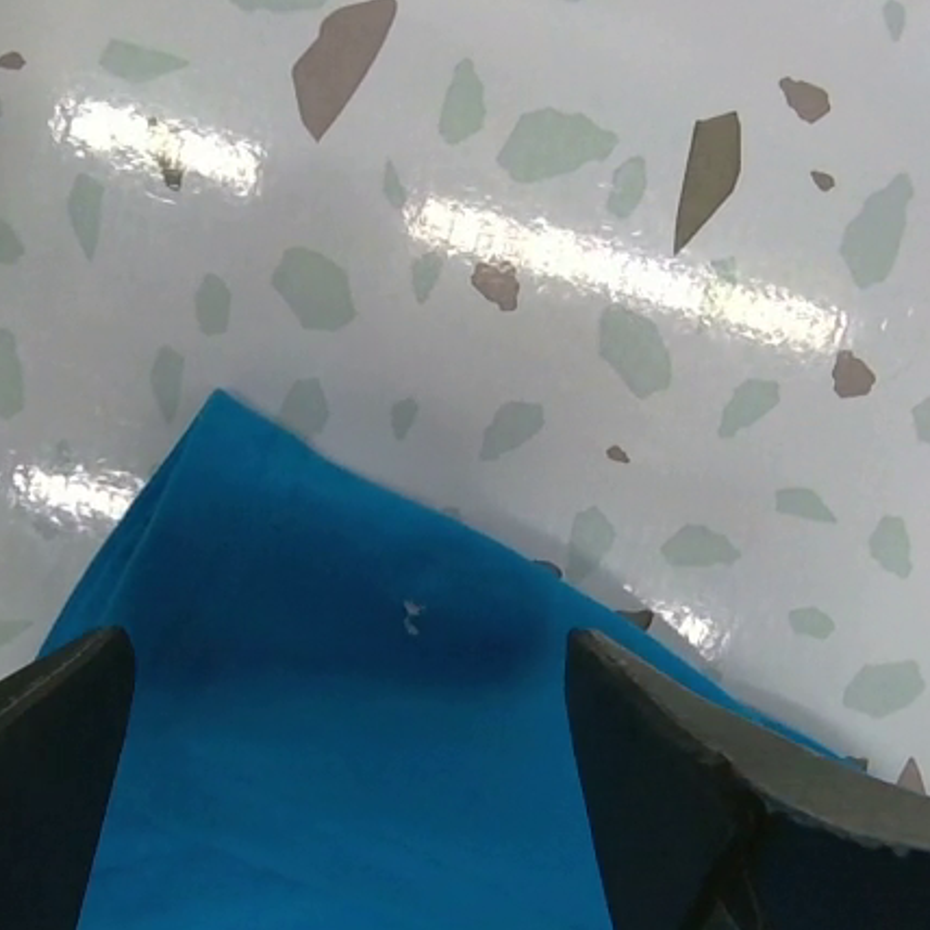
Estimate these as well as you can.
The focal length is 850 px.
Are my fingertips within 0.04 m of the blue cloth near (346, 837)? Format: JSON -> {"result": false}
